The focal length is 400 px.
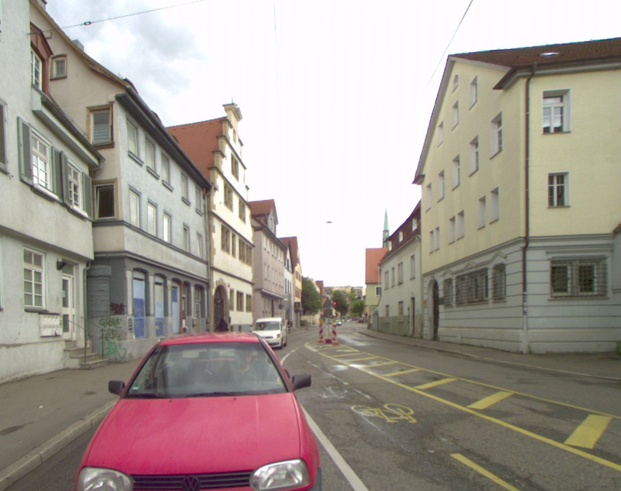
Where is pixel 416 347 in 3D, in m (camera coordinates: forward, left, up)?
(22.56, -5.71, -5.66)

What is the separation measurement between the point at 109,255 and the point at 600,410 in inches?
543

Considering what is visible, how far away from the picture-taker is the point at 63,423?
5.34 metres

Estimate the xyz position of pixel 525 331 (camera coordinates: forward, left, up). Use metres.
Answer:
(16.71, -8.21, -3.46)

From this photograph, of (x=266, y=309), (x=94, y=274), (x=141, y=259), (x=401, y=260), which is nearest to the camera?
(x=94, y=274)

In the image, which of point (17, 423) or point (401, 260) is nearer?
point (17, 423)

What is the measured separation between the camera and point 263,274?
37.4m

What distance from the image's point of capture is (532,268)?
17200 mm

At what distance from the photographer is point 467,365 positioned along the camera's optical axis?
14.7 metres

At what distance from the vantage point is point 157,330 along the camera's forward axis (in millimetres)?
15922

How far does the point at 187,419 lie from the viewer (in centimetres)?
282

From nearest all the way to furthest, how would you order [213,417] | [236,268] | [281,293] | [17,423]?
[213,417] < [17,423] < [236,268] < [281,293]

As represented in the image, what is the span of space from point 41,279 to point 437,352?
17.1 meters

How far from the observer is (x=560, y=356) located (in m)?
16.2

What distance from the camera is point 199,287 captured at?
72.7 feet

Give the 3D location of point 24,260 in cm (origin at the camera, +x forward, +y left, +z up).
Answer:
(945, 739, -28)

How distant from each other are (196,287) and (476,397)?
16622mm

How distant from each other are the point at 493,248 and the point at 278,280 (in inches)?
1097

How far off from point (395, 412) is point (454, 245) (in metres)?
18.2

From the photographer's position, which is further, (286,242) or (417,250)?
(286,242)

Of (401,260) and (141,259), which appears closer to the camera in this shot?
(141,259)

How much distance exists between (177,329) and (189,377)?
50.5 feet

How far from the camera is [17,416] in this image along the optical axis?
18.5 ft
